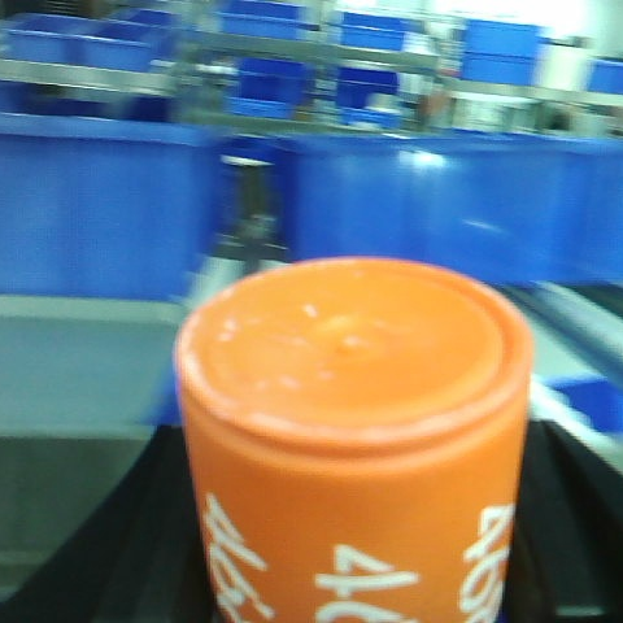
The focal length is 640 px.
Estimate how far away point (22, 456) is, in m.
0.31
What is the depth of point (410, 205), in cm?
66.7
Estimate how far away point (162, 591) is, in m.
0.08
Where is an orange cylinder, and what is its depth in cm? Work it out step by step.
Location: (354, 388)
Endpoints: (187, 440), (522, 440)
Size in pixels = 522 - 187 = 335 px
True size: about 4.2 cm
Depth = focal length * true size / size in pixels = 640 * 4.2 / 335 = 8.0 cm
